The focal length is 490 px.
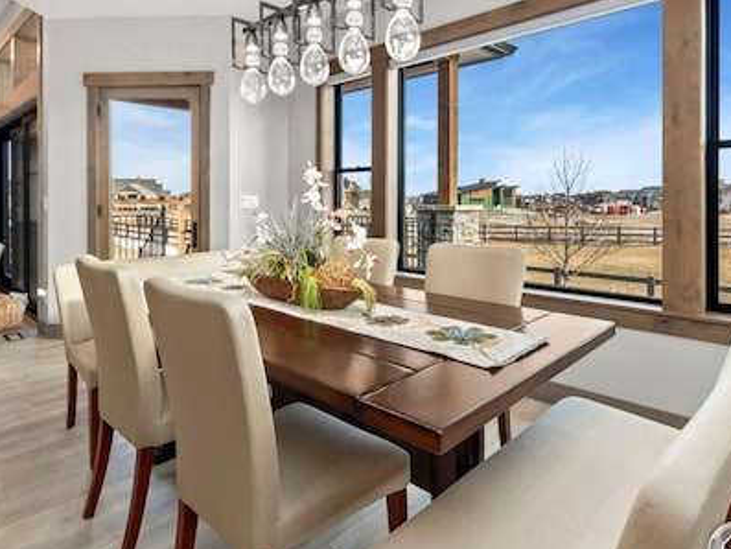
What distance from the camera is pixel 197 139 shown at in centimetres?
401

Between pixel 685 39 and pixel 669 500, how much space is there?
243 centimetres

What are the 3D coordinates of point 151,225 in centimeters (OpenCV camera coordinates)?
(-192, -46, 426)

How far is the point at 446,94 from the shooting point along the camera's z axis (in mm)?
3581

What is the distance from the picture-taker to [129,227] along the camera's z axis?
419 cm

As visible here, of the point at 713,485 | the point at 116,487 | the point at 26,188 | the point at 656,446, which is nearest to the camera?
the point at 713,485

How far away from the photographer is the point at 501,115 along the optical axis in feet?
11.5

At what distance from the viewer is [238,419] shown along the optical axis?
3.71 feet

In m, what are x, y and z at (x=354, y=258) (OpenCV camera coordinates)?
(-0.07, -0.11, 2.82)

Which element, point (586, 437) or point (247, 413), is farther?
point (586, 437)

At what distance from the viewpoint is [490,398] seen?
1.15 metres

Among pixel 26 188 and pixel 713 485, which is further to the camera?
pixel 26 188

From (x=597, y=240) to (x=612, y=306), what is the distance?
20.6 inches

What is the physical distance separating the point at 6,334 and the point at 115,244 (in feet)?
3.95

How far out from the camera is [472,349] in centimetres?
147

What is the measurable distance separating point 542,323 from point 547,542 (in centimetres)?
84

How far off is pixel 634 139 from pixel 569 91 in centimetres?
62

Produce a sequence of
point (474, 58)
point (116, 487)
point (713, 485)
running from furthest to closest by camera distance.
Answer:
1. point (474, 58)
2. point (116, 487)
3. point (713, 485)

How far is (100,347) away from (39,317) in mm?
3029

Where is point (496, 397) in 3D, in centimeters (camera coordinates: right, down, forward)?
(29, 27, 117)

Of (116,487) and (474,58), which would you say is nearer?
(116,487)

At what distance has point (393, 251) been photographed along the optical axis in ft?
8.70

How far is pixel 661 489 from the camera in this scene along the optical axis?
62cm
